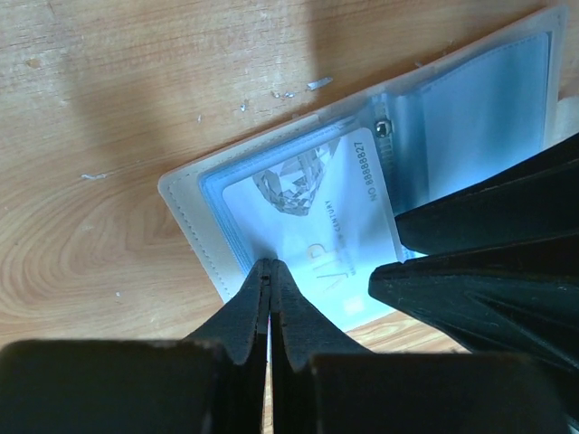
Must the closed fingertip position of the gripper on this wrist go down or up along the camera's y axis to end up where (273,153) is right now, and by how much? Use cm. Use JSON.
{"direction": "up", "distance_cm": 4.0}

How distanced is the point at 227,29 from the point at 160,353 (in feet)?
0.344

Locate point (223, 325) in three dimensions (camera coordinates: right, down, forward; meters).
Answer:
(-0.015, 0.023, 0.084)

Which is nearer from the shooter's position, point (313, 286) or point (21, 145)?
point (21, 145)

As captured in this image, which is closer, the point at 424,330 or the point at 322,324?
the point at 322,324

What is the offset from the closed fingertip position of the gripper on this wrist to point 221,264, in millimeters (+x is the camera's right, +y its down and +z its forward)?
(-19, 0, 2)

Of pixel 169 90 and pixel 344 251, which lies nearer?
pixel 169 90

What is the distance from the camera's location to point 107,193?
124mm

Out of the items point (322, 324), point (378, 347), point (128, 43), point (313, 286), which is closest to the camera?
point (322, 324)

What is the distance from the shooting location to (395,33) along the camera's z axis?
0.432 feet

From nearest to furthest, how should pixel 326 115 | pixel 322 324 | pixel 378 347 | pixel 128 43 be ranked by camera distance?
pixel 322 324, pixel 128 43, pixel 326 115, pixel 378 347

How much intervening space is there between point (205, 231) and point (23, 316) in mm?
72

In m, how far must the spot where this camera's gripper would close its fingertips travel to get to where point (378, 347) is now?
0.104

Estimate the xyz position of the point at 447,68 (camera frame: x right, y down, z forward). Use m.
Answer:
(0.056, -0.053, 0.141)

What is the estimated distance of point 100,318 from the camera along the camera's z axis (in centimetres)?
14.6

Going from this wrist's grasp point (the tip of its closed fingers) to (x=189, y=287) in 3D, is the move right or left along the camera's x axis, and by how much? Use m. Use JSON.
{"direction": "left", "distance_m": 0.032}

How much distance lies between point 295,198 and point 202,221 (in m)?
0.035

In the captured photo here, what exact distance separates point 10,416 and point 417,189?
146 millimetres

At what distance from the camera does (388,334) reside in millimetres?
214

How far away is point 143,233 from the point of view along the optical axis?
0.135m

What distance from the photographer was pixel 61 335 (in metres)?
0.144

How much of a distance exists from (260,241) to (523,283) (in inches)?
3.23

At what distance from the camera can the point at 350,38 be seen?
0.417ft

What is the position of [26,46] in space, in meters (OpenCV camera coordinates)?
(-0.068, -0.044, 0.098)

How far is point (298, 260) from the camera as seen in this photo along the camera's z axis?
5.86 inches

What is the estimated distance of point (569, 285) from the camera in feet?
0.286

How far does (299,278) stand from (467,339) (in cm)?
6.1
